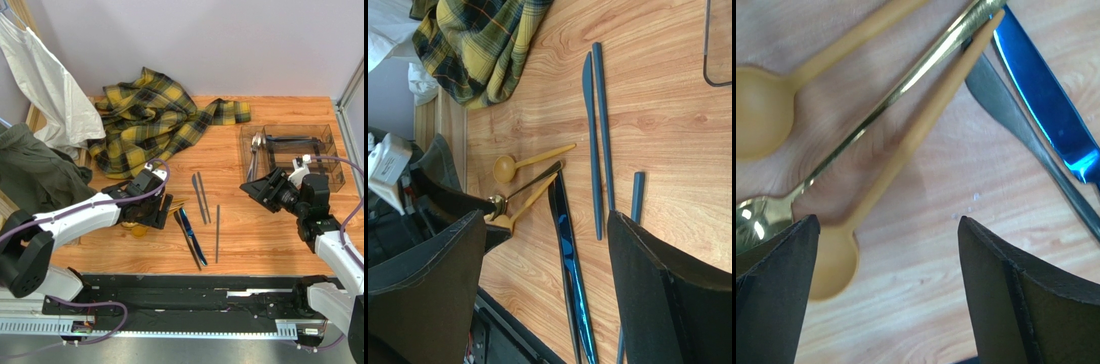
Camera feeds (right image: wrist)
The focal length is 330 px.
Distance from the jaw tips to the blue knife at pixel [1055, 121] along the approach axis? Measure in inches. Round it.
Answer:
2
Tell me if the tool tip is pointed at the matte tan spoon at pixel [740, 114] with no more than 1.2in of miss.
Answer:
no
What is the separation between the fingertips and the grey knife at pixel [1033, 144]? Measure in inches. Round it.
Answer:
4
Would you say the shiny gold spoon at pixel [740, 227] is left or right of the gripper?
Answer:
left
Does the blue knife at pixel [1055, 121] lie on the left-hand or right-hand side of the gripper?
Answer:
right
